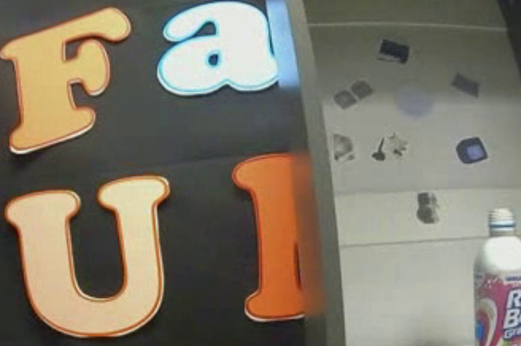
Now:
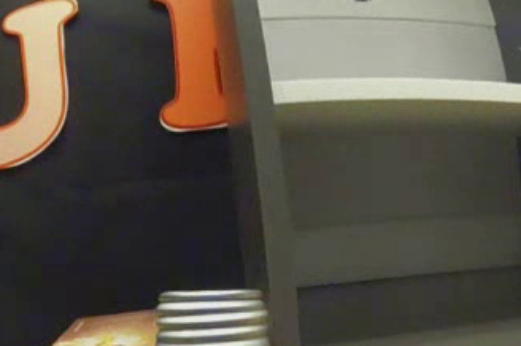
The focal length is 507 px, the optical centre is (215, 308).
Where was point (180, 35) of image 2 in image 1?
[263, 227]
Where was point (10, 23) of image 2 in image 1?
[105, 195]
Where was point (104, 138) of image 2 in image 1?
[194, 316]
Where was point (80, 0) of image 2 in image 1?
[170, 180]
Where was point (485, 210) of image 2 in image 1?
out of view
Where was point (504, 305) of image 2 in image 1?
out of view
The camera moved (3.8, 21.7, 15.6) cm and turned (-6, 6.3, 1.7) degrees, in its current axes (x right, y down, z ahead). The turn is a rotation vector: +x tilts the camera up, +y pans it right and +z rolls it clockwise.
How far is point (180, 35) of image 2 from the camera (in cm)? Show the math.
Same point in image 1: (263, 227)
Lens distortion: too large to triangulate
Depth by eye ~ 65.1 cm
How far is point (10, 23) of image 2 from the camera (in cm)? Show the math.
Same point in image 1: (105, 195)
Lens distortion: too large to triangulate
Depth by eye ~ 66.1 cm
